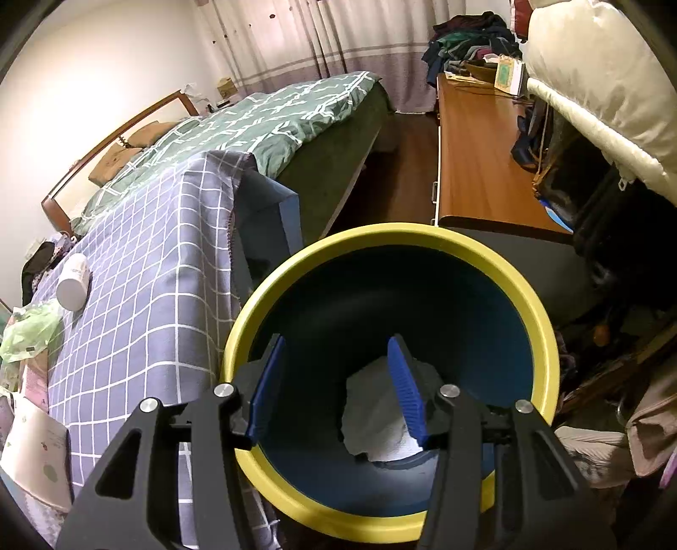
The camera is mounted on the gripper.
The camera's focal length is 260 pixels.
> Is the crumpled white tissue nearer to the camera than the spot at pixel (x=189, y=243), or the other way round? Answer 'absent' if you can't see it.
It's the spot at pixel (x=189, y=243).
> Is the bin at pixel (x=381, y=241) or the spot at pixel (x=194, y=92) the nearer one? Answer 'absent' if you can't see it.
The nearer one is the bin at pixel (x=381, y=241).
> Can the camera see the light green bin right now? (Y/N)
N
